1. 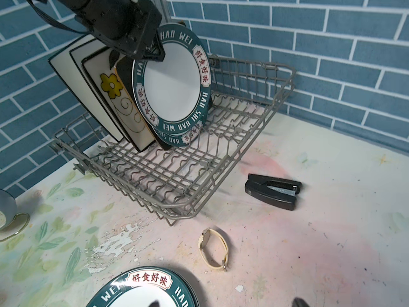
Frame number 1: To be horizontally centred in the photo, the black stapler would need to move left.
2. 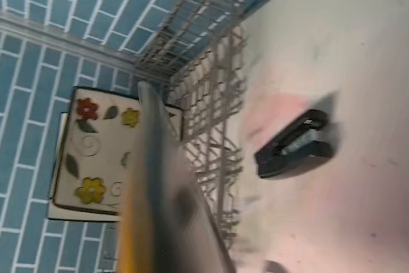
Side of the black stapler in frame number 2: right.
